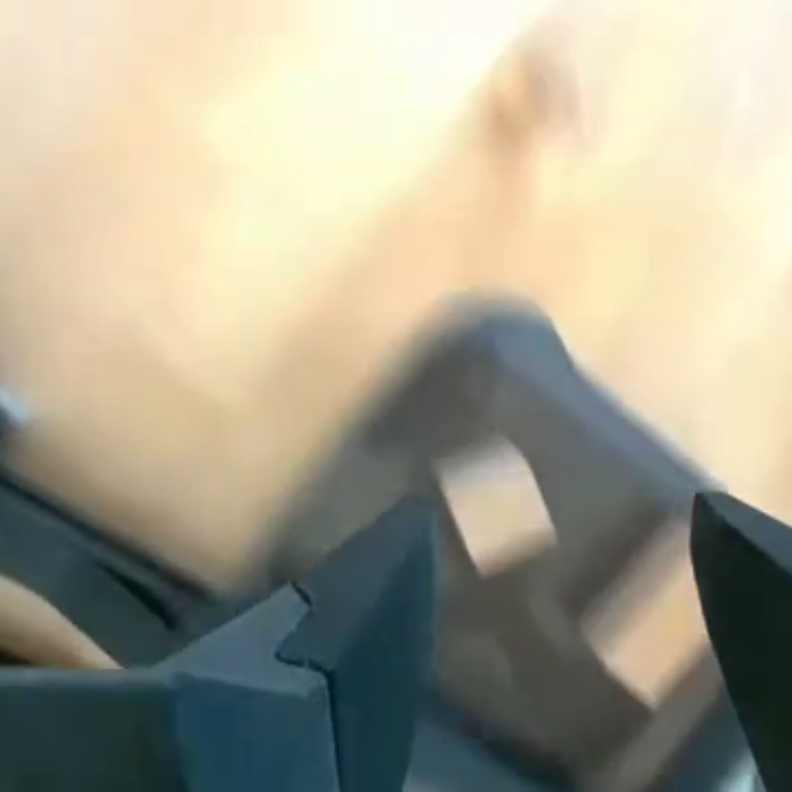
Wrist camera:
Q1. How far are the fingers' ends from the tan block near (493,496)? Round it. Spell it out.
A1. seven inches

